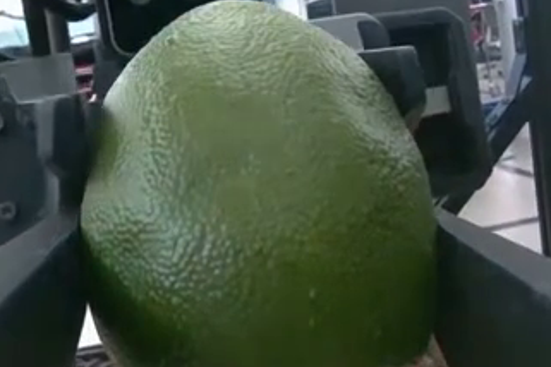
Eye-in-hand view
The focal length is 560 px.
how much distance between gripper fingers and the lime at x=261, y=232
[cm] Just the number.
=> 3.3
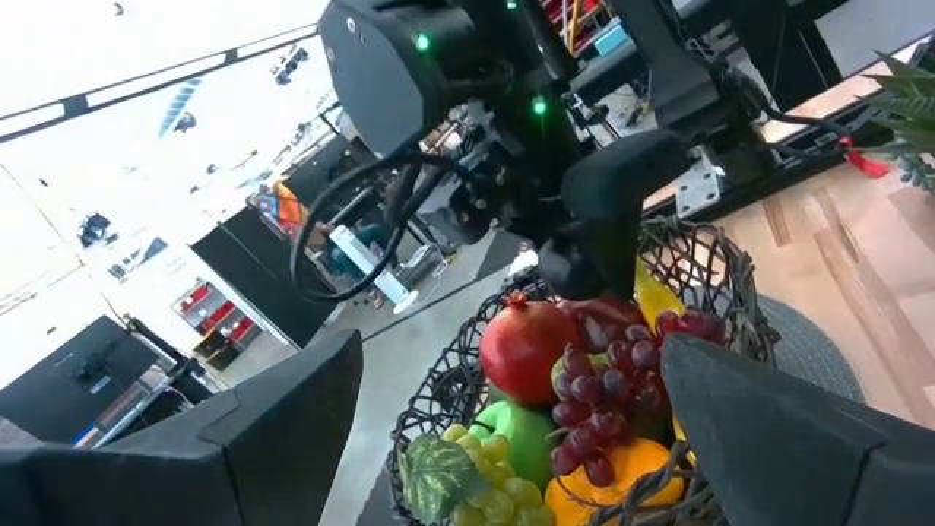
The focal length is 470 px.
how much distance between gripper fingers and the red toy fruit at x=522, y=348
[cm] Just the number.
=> 24.9
